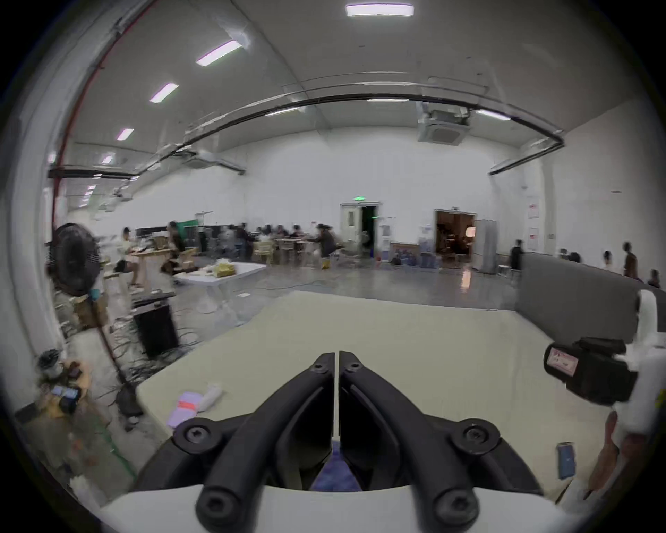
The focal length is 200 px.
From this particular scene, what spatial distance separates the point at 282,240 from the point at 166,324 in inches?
183.64

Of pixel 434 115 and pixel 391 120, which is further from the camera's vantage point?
pixel 391 120

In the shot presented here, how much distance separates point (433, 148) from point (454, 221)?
2.891 metres

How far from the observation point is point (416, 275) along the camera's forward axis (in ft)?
16.753

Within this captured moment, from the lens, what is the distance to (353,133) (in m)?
6.511

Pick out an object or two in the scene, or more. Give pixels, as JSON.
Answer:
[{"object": "shirt", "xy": [336, 472]}, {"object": "phone", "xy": [564, 465]}, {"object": "standing fan", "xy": [74, 258]}, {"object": "grey partition", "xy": [575, 298]}]

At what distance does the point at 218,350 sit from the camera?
0.776 meters

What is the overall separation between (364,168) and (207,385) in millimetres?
7624

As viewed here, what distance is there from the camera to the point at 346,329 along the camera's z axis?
1.095 metres

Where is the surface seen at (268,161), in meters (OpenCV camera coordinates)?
(-2.826, -4.628, 7.534)

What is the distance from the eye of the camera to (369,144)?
6.482 m

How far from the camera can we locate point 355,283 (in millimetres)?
4170

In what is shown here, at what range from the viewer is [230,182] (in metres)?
8.107

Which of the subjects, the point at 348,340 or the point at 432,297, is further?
the point at 432,297

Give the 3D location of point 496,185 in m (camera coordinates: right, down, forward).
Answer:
(6.303, -3.170, 5.509)

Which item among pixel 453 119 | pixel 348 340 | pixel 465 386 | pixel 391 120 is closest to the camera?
pixel 465 386

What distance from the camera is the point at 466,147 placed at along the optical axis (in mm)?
5551

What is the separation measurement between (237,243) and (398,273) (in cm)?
498.7
